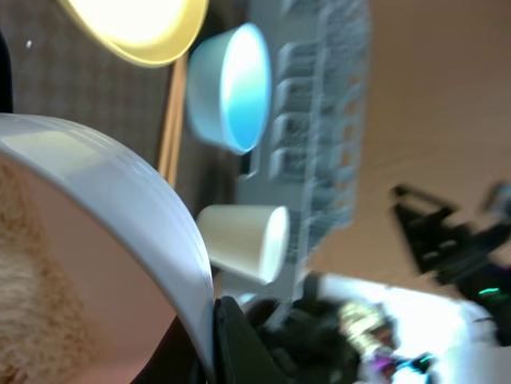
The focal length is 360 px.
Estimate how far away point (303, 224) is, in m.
0.413
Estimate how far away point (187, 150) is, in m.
0.353
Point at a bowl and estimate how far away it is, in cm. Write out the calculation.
Pixel: (221, 112)
Edge pixels: (225, 149), (232, 29)
Size in the image = sqrt((232 - 225)^2 + (149 - 29)^2) = 120 px
Physical size ≈ 10.6 cm
Depth = focal length * physical size / size in the image = 360 * 10.6 / 120 = 31.8 cm
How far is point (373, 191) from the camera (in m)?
0.969
